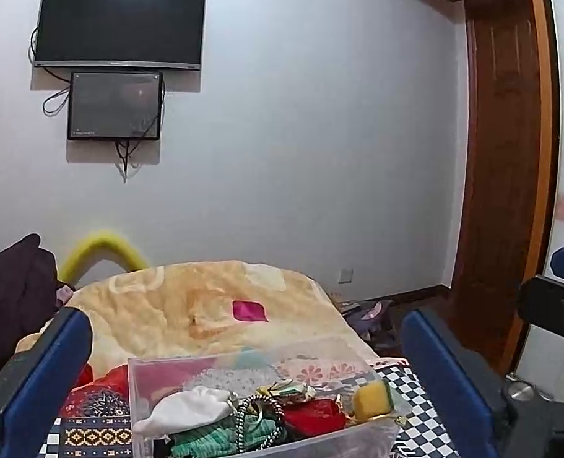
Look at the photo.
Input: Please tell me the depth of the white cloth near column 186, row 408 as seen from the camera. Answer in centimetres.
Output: 30.7 centimetres.
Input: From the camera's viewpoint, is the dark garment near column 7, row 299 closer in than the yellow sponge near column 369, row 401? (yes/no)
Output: No.
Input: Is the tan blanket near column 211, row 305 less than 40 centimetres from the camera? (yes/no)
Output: No.
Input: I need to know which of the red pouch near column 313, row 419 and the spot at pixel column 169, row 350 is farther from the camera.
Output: The spot at pixel column 169, row 350.
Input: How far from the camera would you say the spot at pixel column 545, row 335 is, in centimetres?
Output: 122.9 centimetres.
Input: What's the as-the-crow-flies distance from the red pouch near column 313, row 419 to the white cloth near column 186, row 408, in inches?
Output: 4.5 inches.
